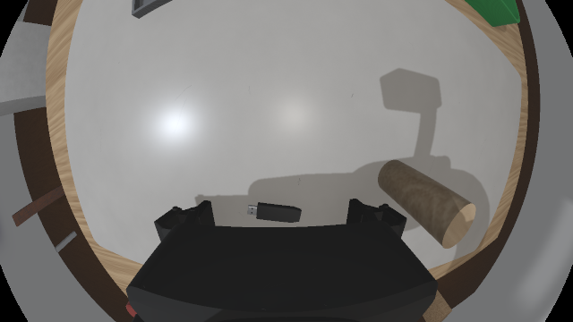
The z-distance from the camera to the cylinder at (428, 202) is 8 centimeters.
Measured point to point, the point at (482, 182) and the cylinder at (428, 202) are 20 centimeters apart.
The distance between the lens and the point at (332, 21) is 10 centimeters.
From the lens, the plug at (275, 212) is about 14 centimeters away.
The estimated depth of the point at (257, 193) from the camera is 14 centimeters.
